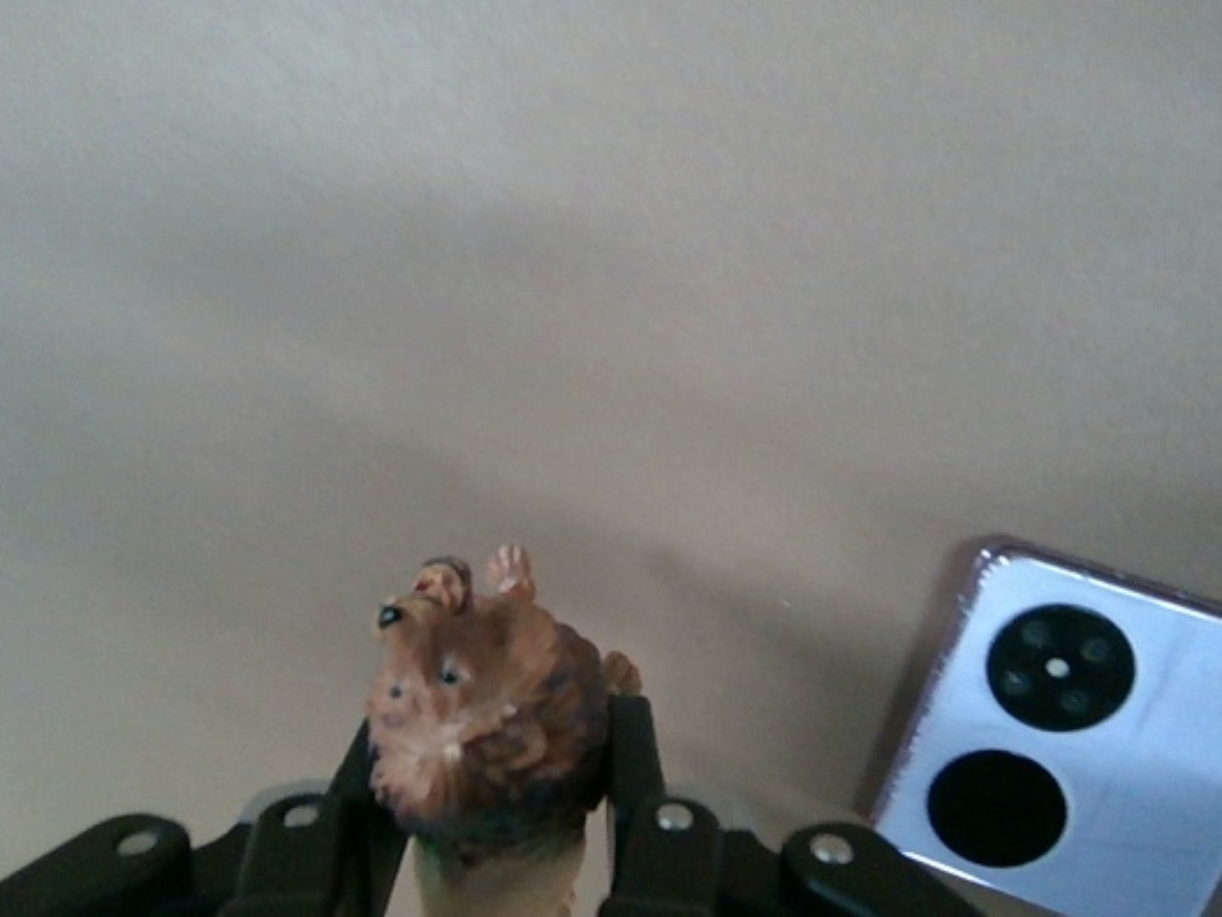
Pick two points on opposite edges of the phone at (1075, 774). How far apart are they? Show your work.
Physical size: about 8.4 cm
Opposite edges: (1027, 903), (1148, 585)
Size in pixels = sqrt((1148 - 1027)^2 + (903 - 585)^2) = 340 px
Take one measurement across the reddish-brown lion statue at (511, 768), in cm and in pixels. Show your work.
Physical size: about 3.2 cm
Opposite edges: (373, 768), (602, 768)
Size in pixels = 602 - 373 = 229 px
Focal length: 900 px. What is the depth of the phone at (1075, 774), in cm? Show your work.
Depth = focal length * physical size / size in pixels = 900 * 8.4 / 340 = 22.2 cm
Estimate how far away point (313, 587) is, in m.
0.28
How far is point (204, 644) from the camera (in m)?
0.29
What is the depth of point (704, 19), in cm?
21.7
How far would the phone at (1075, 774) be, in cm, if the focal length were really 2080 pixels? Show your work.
Depth = focal length * physical size / size in pixels = 2080 * 8.4 / 340 = 51.4 cm
